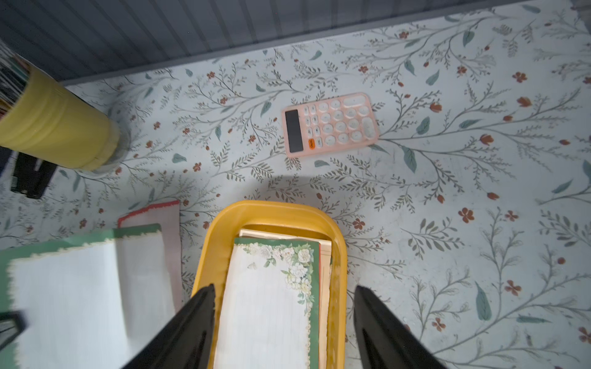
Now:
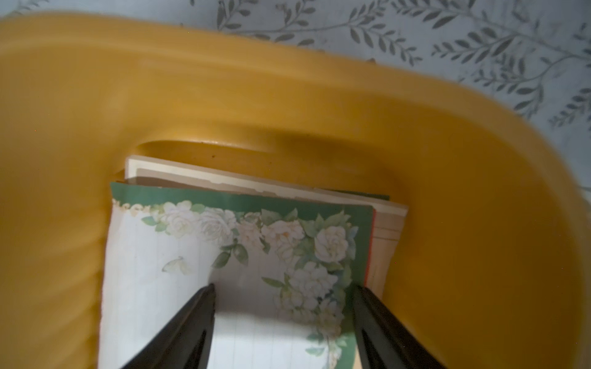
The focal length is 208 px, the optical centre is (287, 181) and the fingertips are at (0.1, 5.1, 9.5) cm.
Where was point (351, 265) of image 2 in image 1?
[312, 264]
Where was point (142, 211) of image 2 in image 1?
[243, 246]
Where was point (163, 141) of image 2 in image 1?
[250, 224]
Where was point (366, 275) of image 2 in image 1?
[320, 270]
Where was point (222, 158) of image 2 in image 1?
[268, 228]
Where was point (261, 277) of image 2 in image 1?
[280, 270]
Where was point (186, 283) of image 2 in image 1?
[255, 273]
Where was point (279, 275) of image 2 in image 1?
[286, 269]
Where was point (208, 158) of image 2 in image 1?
[264, 228]
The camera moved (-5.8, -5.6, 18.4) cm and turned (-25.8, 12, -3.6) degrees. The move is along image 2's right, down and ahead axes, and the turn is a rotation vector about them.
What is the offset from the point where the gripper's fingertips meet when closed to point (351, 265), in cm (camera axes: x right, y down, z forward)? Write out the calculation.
Match in image 1: (312, 264)
Lens distortion: small, but non-square pixels can throw off triangulation
Estimated depth ≈ 9.3 cm
Right of the camera ≈ 2.9 cm
Down from the camera ≈ 3.5 cm
From the fingertips = (right, down, depth) - fingertips = (2.9, 3.5, 9.3) - (0.1, 5.1, 9.5) = (2.8, -1.6, -0.2) cm
Is that point where the fingertips would close? maybe
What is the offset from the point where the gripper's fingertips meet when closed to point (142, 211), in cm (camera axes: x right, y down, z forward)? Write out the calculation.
Match in image 1: (243, 246)
Lens distortion: small, but non-square pixels can throw off triangulation
Estimated depth ≈ 8.9 cm
Right of the camera = (x - centre x) × depth / focal length = (142 - 287) × 8.9 / 208 = -6.2 cm
Down from the camera = (y - centre y) × depth / focal length = (211 - 181) × 8.9 / 208 = 1.3 cm
From the fingertips = (right, down, depth) - fingertips = (-6.2, 1.3, 8.9) - (0.1, 5.1, 9.5) = (-6.3, -3.8, -0.6) cm
Is that point where the fingertips would close? no
